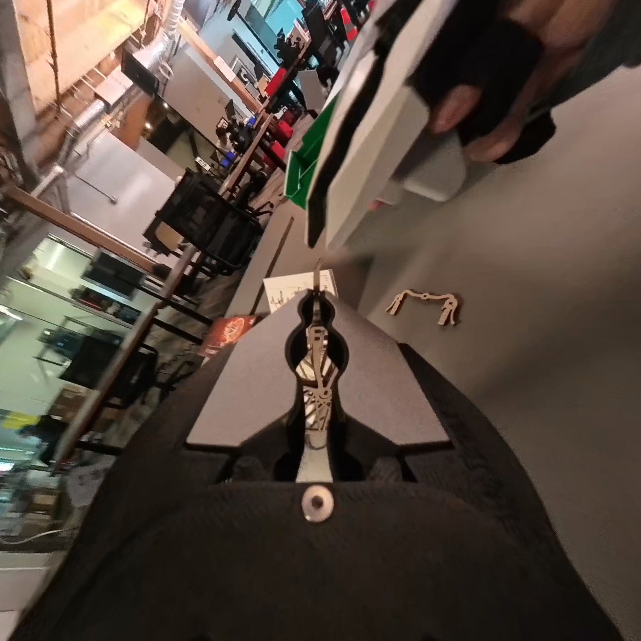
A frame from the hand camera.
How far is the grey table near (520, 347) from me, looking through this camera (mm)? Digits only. 177
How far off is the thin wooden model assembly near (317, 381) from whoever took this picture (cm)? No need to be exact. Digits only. 16
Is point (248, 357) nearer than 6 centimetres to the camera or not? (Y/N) N
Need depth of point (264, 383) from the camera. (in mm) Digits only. 80
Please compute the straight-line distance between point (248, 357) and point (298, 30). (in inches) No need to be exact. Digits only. 202
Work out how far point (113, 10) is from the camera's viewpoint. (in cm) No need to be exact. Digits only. 452
